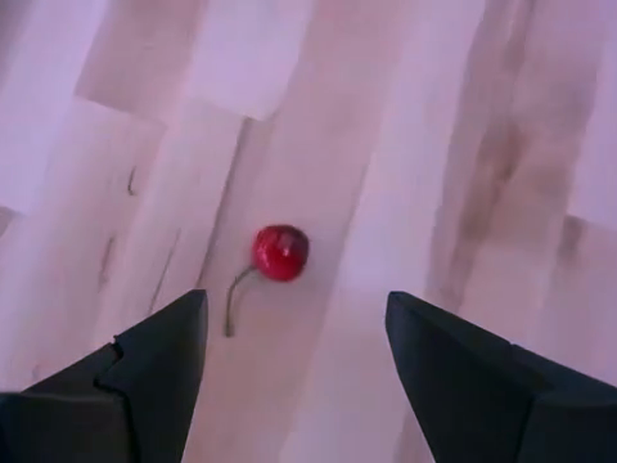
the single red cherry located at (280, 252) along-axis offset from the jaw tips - 5 cm
